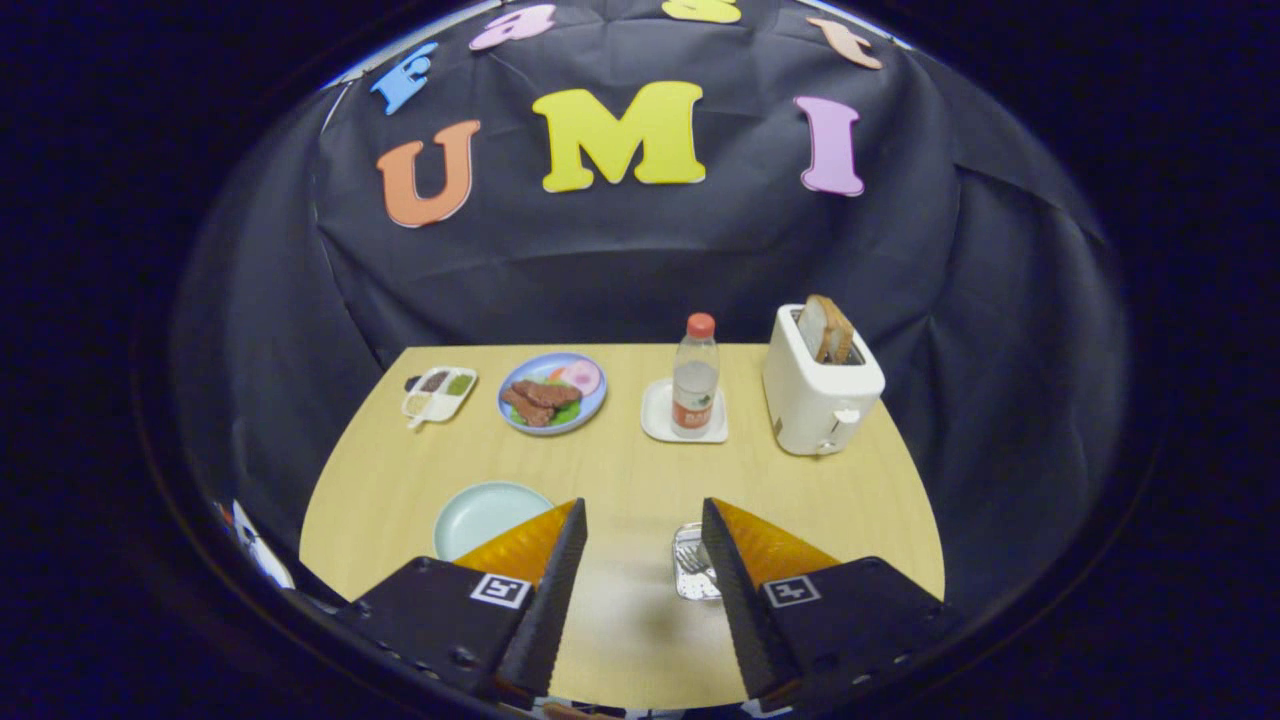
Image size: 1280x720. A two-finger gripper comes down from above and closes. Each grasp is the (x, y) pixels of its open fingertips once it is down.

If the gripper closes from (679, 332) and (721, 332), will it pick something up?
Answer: Yes

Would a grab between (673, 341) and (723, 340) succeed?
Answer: Yes

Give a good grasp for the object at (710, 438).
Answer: [[668, 337], [729, 337]]

